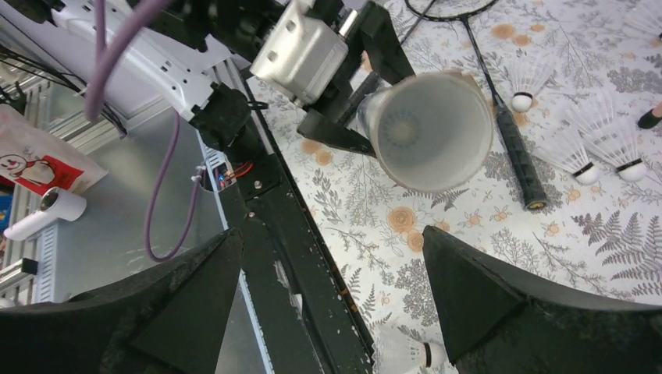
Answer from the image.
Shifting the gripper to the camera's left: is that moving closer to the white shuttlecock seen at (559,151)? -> no
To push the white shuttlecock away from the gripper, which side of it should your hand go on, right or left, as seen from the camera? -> left
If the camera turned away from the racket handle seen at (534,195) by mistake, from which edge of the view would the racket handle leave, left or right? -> right
